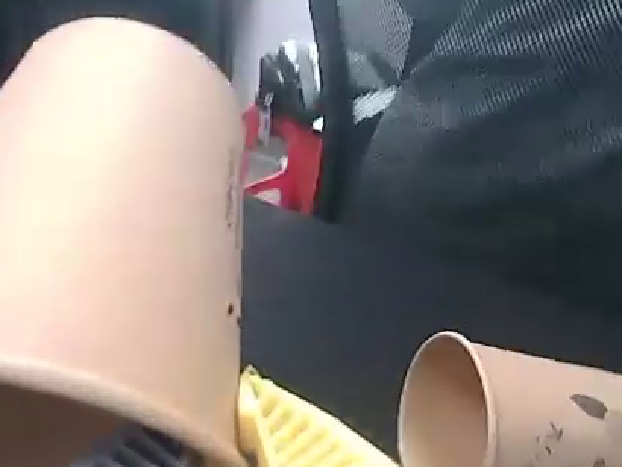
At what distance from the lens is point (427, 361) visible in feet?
0.970

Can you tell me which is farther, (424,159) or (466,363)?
(424,159)

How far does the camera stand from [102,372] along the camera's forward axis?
9.1 cm

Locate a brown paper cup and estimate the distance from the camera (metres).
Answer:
[59,275], 0.098 metres

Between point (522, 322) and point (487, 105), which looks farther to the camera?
point (487, 105)

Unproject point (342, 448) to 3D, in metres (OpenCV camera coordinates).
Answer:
(0.005, 0.032, 0.103)

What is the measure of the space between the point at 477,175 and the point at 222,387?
1.744ft

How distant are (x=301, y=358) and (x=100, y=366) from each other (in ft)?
0.881

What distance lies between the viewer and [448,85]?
23.36 inches

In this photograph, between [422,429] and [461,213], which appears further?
[461,213]

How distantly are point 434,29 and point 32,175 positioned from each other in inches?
20.16

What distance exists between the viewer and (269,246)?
1.458ft

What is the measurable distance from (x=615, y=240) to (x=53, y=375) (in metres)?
0.574

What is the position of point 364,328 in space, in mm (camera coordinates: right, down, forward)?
(30, 53, 384)

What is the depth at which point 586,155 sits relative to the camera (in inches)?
22.08

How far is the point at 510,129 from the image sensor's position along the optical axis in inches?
22.87

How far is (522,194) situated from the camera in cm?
60.1

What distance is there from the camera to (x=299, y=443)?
0.105 meters
